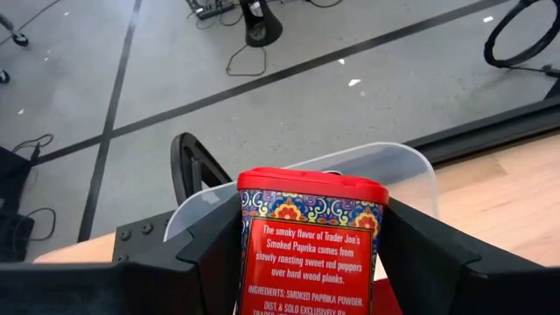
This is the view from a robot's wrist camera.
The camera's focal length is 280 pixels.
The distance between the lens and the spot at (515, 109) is 0.20 meters.
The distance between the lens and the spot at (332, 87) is 1.41 meters.
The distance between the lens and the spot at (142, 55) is 2.10 meters.
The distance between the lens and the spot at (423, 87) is 1.26 meters.
